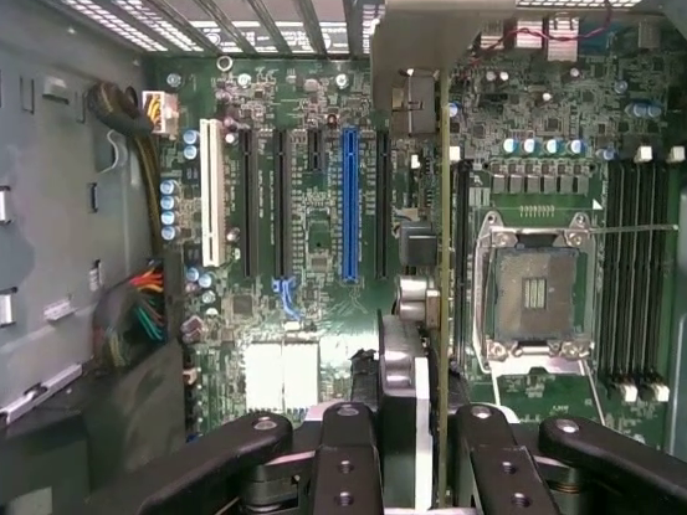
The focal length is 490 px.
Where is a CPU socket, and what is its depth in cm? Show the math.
Pixel: (529, 292)
Edge pixels: (531, 369), (533, 228)
Size in the image = √((533 - 531)² + (369 - 228)²) = 141 px
Real size ≈ 8.8 cm
Distance = focal length · real size / size in the image = 490 · 8.8 / 141 = 30.6 cm
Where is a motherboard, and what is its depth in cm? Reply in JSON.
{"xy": [306, 243], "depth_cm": 30.2}
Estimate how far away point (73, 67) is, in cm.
22.2
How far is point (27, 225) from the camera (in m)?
0.193
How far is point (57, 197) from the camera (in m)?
0.212
